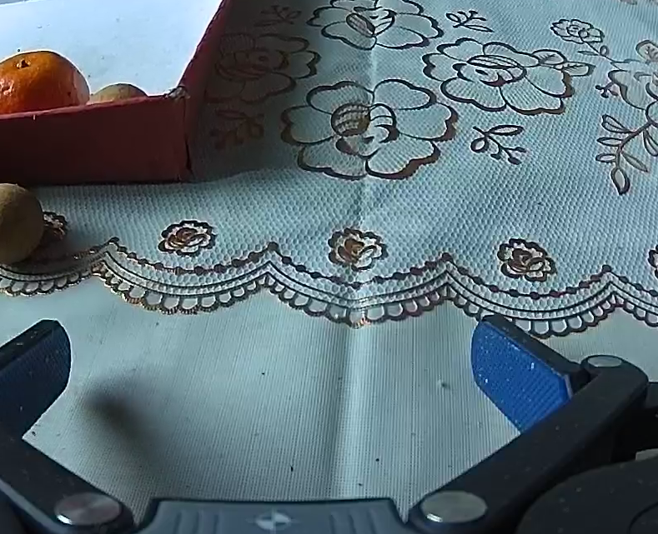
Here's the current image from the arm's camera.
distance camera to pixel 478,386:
15 centimetres
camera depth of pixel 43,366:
11 centimetres
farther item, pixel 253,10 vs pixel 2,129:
pixel 253,10
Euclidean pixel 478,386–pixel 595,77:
17 centimetres
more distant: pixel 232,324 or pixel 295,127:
pixel 295,127
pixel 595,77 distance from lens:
26 centimetres
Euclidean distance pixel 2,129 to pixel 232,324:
10 centimetres
